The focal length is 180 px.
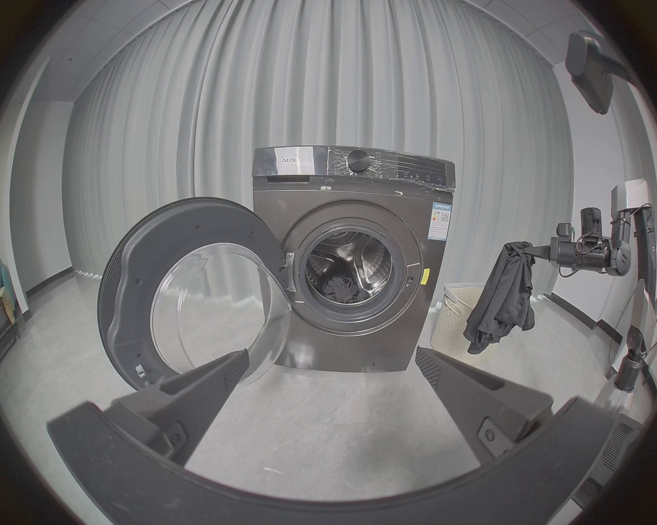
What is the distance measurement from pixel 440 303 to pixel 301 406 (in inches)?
44.87

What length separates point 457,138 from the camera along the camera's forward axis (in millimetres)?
796

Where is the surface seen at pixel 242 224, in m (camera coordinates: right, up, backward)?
(-0.179, 0.079, -0.347)

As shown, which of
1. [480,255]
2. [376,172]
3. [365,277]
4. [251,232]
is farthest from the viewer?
[480,255]

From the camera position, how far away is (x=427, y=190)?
17.40 inches

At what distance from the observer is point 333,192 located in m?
0.463

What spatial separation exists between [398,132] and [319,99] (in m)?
0.476

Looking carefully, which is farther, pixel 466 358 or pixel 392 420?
pixel 466 358

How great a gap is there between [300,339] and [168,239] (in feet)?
1.808

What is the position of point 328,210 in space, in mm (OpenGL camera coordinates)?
(2, 145, -492)

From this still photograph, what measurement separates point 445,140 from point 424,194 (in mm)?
827

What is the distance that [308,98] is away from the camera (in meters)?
0.789

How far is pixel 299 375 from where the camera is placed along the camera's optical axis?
2.228 ft

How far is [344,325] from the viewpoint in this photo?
608mm

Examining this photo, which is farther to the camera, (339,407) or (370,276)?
(370,276)

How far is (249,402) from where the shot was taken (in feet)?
1.744

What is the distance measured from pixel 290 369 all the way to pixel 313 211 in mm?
666

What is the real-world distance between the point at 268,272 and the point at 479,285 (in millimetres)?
1056

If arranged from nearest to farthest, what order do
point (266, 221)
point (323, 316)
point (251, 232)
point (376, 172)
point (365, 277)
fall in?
point (251, 232), point (376, 172), point (266, 221), point (323, 316), point (365, 277)

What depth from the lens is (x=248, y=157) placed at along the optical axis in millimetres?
892

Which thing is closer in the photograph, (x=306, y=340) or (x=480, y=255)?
(x=306, y=340)

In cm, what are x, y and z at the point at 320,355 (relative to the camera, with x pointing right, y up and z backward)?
(-2.8, -37.4, -65.8)

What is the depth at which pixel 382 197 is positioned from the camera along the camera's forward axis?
45.9cm
